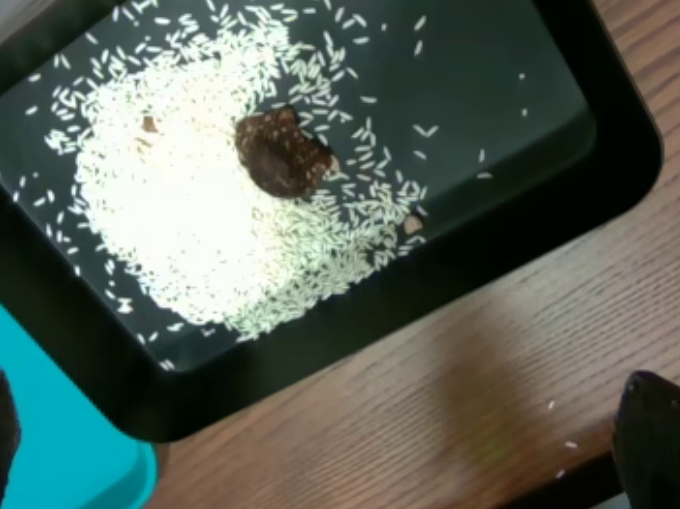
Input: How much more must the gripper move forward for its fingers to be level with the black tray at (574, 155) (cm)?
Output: roughly 18.5 cm
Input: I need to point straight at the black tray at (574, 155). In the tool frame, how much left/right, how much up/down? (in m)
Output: right: 0.115 m, then down: 0.037 m
